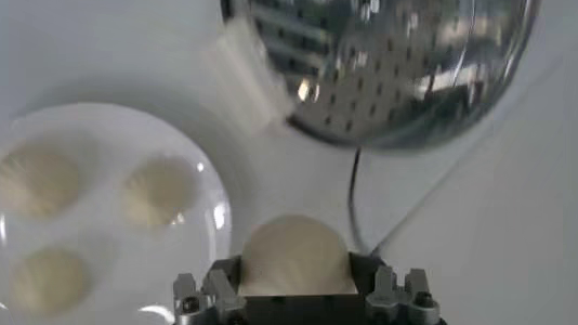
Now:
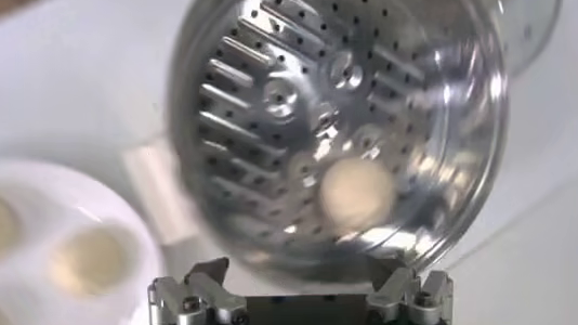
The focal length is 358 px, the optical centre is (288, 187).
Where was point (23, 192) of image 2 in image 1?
[76, 138]
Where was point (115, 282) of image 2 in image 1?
[181, 210]
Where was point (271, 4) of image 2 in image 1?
out of view
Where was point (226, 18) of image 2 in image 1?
out of view
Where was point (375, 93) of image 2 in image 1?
out of view
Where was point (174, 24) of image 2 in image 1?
out of view
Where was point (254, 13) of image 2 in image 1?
out of view
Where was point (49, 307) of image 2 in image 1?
[126, 246]
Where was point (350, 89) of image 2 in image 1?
out of view
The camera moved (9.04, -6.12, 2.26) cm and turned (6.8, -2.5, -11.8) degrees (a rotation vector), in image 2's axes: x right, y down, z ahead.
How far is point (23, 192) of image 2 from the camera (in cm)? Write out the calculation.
In image 1: (76, 138)
Lens distortion: small
With the camera's turn undone = (76, 138) rotated by (-6.8, 2.5, 11.8) degrees = (109, 142)
Parallax in x = 109 − 23 = 86 px
Pixels from centre = 109 − 288 = -179 px
Depth = (focal length × move right − pixels from centre × move ahead) ÷ parallax = (358 × 9.04 − (-179) × 2.26) ÷ 86 = (3236.32 − (-404.54)) ÷ 86 = 3640.86 ÷ 86 = 42.3 cm
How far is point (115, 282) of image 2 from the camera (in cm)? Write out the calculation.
In image 1: (181, 210)
Lens distortion: small
With the camera's turn undone = (181, 210) rotated by (-6.8, 2.5, 11.8) degrees = (190, 231)
Parallax in x = 190 − 115 = 75 px
Pixels from centre = 190 − 288 = -98 px
Depth = (focal length × move right − pixels from centre × move ahead) ÷ parallax = (358 × 9.04 − (-98) × 2.26) ÷ 75 = (3236.32 − (-221.48)) ÷ 75 = 3457.8 ÷ 75 = 46.1 cm
